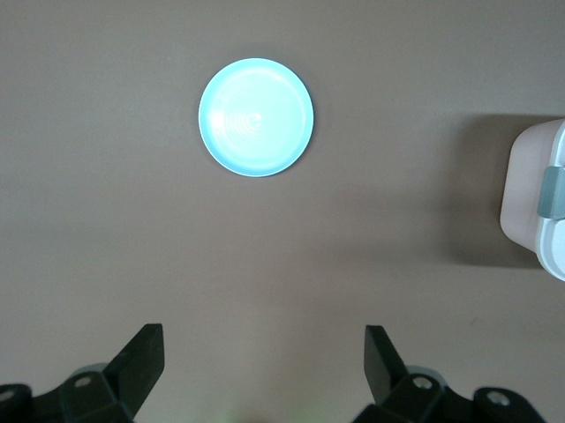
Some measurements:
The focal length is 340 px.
Question: How wide is the light blue plate, so I know how far to open the claw?
Answer: Probably around 18.5 cm.

Question: Tell me the distance from the viewpoint to the light blue plate.
Answer: Roughly 56.0 cm from the viewpoint.

Question: Estimate the camera's range to the white lidded box.
Answer: Its depth is about 46.3 cm.

